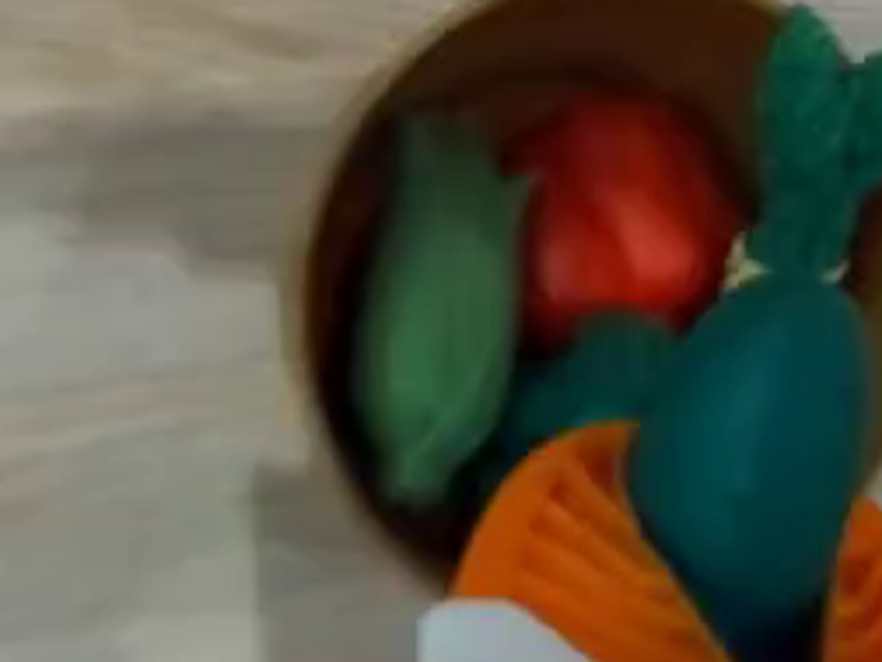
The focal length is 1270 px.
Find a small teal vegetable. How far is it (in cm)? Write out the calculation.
Position in the image: (439, 320)
Edge pixels: (415, 507), (463, 125)
Span in the image = sqrt((463 - 415)**2 + (507 - 125)**2) = 385 px
Actual span ~ 9.3 cm
Distance from the camera = focal length * actual span / span in the image = 1270 * 9.3 / 385 = 30.7 cm
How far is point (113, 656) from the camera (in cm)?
35.8
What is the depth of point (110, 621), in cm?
35.9
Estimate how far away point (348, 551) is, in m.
0.37
